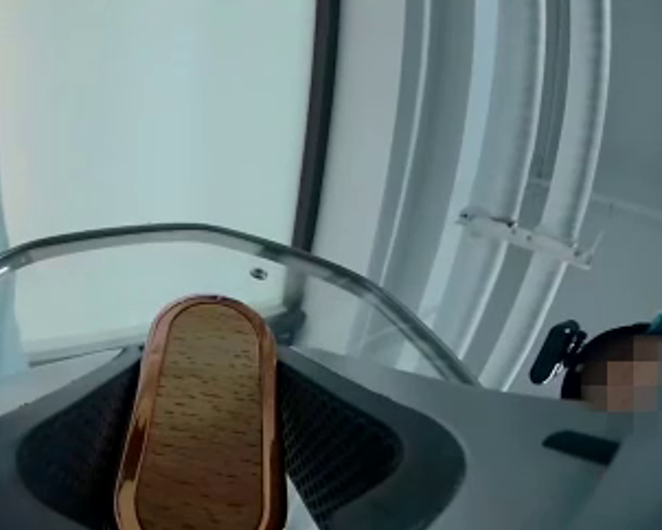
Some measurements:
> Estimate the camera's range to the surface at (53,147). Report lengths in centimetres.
That's 61.5cm.
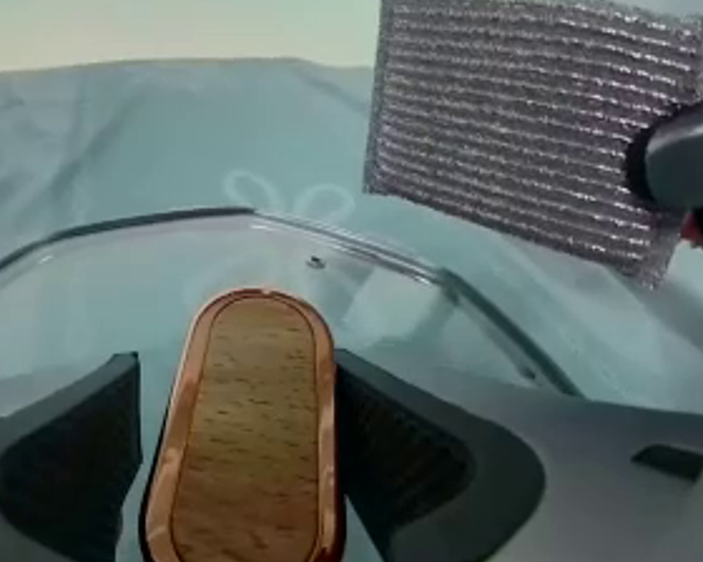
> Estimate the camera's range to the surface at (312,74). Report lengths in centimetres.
That's 50.3cm.
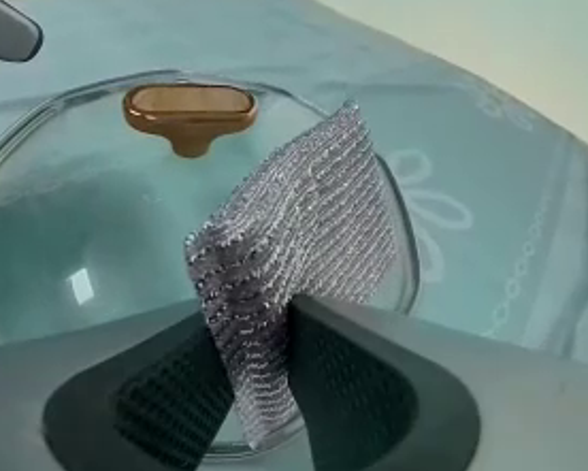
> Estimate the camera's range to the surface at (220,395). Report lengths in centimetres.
That's 10.8cm.
